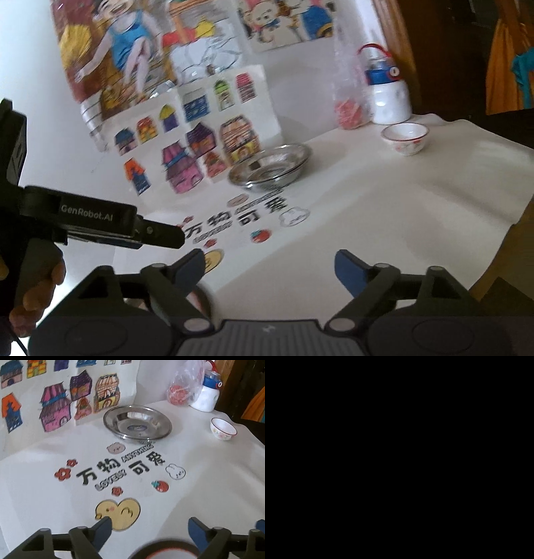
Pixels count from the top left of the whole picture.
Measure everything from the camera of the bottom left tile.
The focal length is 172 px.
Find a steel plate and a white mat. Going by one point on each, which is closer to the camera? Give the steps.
Steel plate: at (137, 422), depth ≈ 41.9 cm
White mat: at (216, 481), depth ≈ 34.8 cm
Compare the depths: 34.8 < 41.9
Answer: white mat
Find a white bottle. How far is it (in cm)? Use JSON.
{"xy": [207, 394], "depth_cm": 51.5}
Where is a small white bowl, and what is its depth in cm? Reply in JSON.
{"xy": [223, 428], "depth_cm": 47.7}
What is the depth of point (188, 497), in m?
0.306
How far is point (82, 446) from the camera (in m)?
0.338
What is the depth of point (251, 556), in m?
0.061
